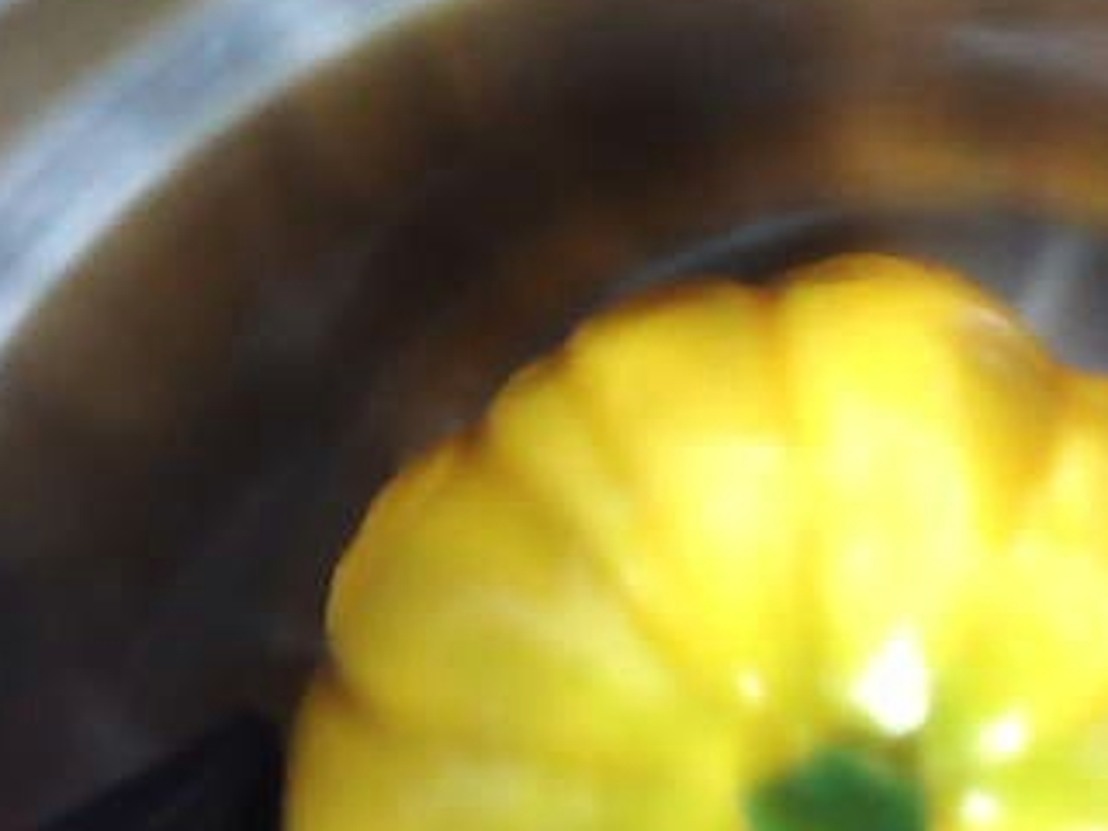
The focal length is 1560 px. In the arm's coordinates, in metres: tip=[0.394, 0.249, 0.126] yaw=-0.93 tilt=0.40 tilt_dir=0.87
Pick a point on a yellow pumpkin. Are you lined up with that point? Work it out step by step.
Yellow pumpkin: pixel (794, 600)
Going straight down, the gripper lands at: (798, 761)
Offset right in the picture: about 0.002 m
Offset up in the picture: about 0.016 m
Picture right, in the arm's axes = (cos(yaw), sin(yaw)) = (cos(-0.93), sin(-0.93)) = (0.598, -0.802)
Picture up, in the arm's axes = (-sin(yaw), cos(yaw)) = (0.802, 0.598)
Move = offset right * picture right + offset up * picture up = 0.002 * (0.598, -0.802) + 0.016 * (0.802, 0.598) = (0.014, 0.008) m
New position = tip + move = (0.394, 0.249) + (0.014, 0.008) = (0.408, 0.257) m
Distance to move = sqrt(0.014^2 + 0.008^2) = 0.016 m
Lined up (within 0.02 m)? 0.016 < 0.02, so yes
